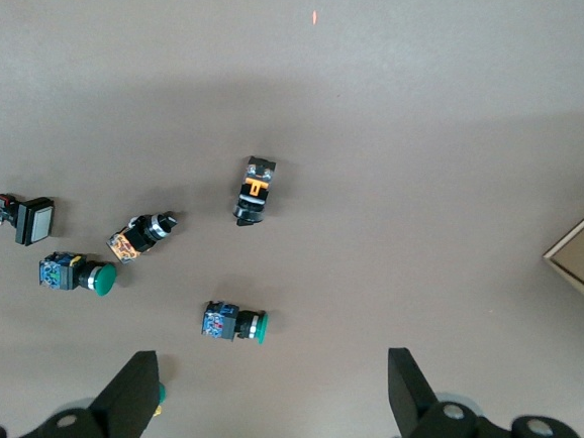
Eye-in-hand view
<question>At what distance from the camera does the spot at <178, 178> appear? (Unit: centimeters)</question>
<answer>Approximately 44.6 cm.</answer>
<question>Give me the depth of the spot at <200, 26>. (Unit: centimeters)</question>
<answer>Approximately 38.9 cm.</answer>
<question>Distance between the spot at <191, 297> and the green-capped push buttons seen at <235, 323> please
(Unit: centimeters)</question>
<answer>Approximately 6.8 cm.</answer>
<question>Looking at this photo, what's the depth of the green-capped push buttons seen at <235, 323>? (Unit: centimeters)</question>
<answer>Approximately 48.6 cm.</answer>
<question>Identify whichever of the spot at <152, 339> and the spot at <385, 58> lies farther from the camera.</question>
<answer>The spot at <152, 339>.</answer>
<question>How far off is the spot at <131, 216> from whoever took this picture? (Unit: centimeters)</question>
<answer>Approximately 46.4 cm.</answer>
